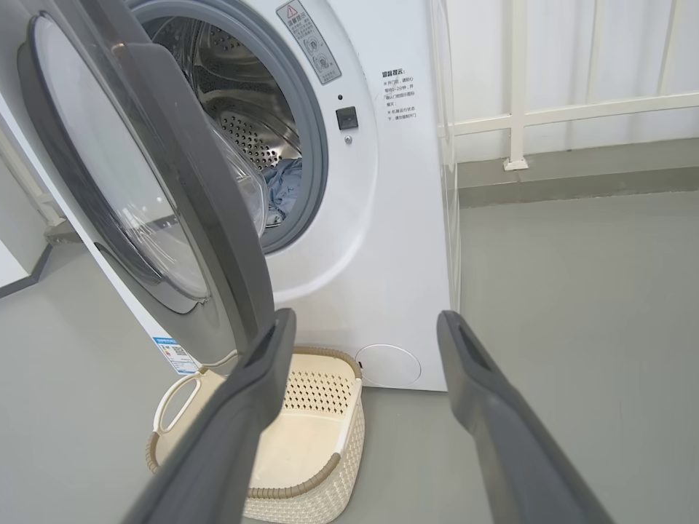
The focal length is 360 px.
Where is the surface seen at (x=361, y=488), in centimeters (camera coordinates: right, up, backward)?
(1.6, -30.2, -47.1)

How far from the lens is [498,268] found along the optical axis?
821 millimetres

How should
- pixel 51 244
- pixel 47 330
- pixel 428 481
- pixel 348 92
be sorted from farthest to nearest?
1. pixel 51 244
2. pixel 47 330
3. pixel 428 481
4. pixel 348 92

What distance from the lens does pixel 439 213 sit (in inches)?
15.42

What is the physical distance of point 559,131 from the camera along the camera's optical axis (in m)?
1.05

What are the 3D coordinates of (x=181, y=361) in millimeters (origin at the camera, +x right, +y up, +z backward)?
(-329, -196, -704)

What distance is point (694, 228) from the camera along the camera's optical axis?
790 mm

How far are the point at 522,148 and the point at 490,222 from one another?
0.935ft

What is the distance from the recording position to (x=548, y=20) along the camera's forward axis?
0.88 metres

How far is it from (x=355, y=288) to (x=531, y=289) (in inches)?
17.86

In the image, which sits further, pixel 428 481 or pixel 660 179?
pixel 660 179

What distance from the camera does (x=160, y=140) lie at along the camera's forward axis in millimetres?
184

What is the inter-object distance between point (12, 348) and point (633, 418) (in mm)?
1440

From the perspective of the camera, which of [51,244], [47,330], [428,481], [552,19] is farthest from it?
[51,244]

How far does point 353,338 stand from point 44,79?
19.41 inches

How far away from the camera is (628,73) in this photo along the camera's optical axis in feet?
2.96

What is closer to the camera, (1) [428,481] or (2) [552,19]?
(1) [428,481]

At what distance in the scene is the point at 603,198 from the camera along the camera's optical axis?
1.01 m

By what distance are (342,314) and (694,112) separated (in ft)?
3.85

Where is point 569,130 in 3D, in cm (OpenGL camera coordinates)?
(65.7, 39.3, -104.6)

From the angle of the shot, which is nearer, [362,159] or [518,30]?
[362,159]

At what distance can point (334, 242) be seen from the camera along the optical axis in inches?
18.52

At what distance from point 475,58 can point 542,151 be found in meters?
0.36
